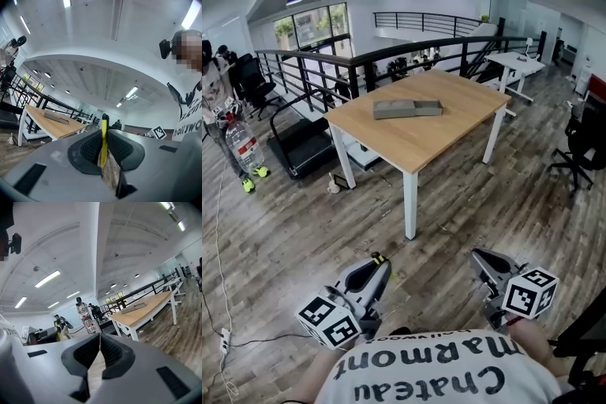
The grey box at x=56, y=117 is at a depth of 77 cm.
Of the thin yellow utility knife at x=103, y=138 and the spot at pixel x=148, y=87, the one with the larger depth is the spot at pixel x=148, y=87.
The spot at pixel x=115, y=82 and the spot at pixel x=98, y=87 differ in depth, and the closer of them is the spot at pixel x=115, y=82.
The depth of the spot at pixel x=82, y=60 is 132 cm.
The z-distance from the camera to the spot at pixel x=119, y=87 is 381 cm.
